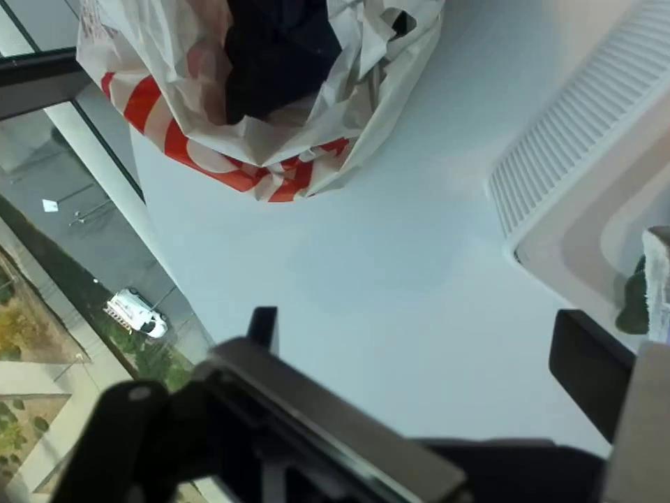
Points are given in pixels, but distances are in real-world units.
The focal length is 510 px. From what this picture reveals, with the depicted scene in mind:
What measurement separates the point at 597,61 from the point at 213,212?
0.425m

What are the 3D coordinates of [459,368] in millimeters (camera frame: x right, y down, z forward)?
(149, 141, 619)

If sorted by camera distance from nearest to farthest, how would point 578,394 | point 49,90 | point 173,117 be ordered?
point 578,394, point 173,117, point 49,90

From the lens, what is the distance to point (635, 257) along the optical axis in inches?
14.49

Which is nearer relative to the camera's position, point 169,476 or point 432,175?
point 169,476

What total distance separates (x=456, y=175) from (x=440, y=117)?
0.061m

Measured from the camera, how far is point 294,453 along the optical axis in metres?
0.088

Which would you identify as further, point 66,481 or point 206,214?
point 206,214

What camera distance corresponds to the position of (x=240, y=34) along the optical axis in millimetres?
473

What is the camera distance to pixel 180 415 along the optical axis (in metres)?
0.106

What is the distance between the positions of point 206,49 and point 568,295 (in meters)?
0.366

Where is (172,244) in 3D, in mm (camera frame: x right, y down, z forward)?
(-209, -9, 652)

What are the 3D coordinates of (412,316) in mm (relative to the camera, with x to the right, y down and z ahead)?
(90, 77, 602)

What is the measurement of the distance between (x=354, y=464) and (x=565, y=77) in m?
0.476

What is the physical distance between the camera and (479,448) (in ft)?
0.311

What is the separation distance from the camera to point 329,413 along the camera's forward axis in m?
0.092

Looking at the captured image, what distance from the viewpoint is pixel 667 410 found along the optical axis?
9.8 centimetres

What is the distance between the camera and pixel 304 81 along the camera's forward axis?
49.3cm

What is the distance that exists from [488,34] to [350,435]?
46.5cm

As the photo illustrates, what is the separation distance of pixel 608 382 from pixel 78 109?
1.576 metres

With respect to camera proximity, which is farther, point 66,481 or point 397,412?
point 397,412

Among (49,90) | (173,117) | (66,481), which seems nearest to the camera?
(66,481)

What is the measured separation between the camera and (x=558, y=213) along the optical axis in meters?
0.363
